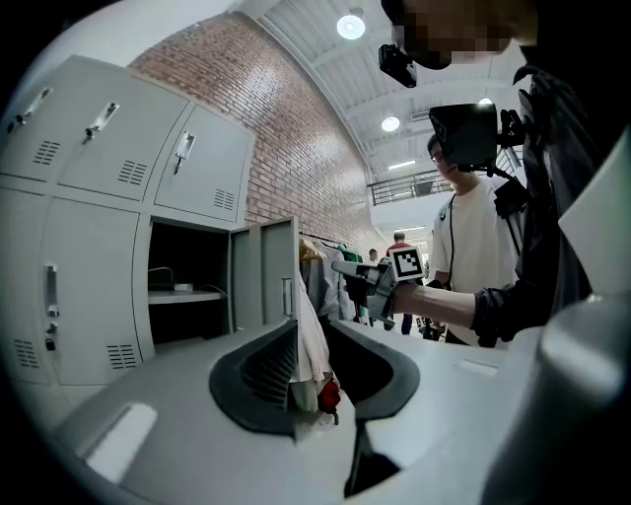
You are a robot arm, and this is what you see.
distance from camera to point (x=238, y=290) (centimetres) = 42.5
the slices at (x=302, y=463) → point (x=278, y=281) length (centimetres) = no slices visible
